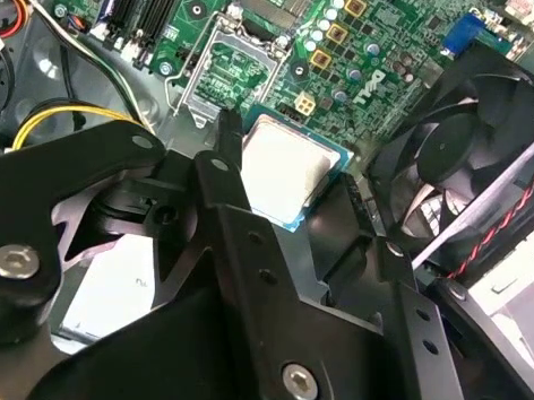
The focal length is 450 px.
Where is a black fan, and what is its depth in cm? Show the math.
Pixel: (482, 114)
Endpoints: (380, 215), (523, 72)
Apparent size = √((523 - 380)² + (215 - 72)²) = 202 px
Physical size ≈ 9.3 cm
Distance from the camera = focal length · physical size / apparent size = 450 · 9.3 / 202 = 20.7 cm
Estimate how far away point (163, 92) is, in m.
0.31
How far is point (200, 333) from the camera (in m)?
0.07
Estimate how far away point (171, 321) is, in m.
0.07
